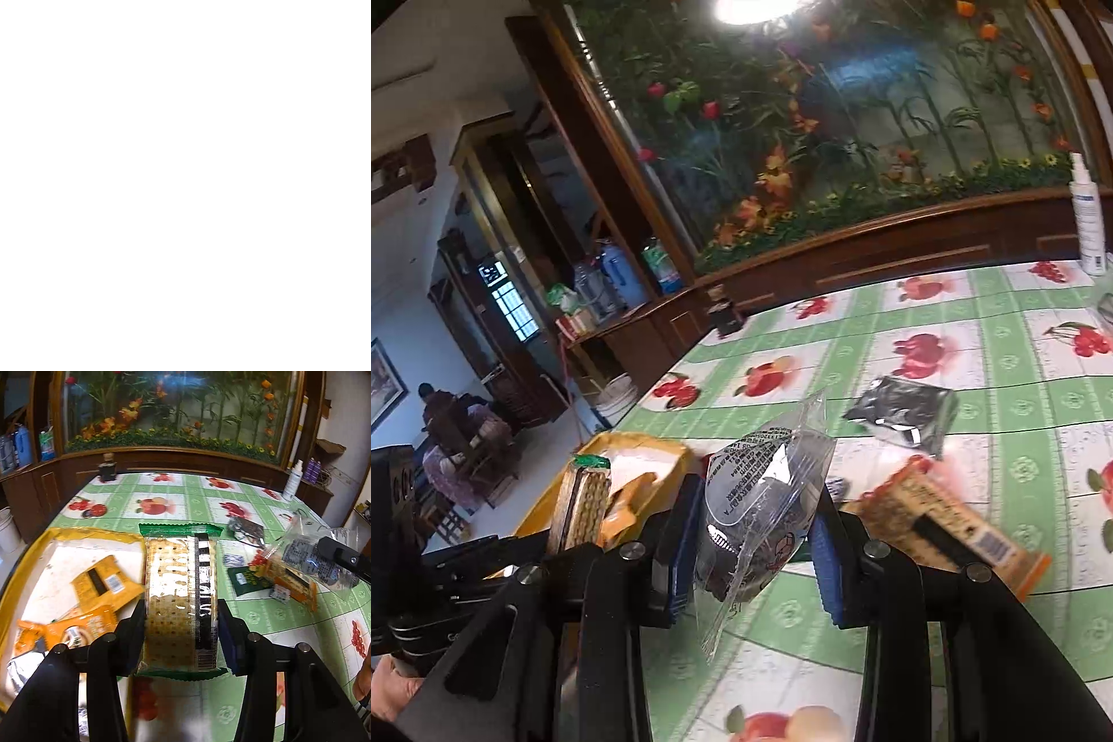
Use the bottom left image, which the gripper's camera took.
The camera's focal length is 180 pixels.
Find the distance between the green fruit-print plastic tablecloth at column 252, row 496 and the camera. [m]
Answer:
0.53 m
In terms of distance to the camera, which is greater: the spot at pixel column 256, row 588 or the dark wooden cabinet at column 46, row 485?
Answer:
The dark wooden cabinet at column 46, row 485
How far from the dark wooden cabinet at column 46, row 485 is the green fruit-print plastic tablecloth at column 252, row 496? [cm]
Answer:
141 cm
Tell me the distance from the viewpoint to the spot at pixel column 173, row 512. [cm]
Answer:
39 cm
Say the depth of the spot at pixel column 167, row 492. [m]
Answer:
0.46 m
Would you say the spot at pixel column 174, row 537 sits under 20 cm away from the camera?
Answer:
Yes
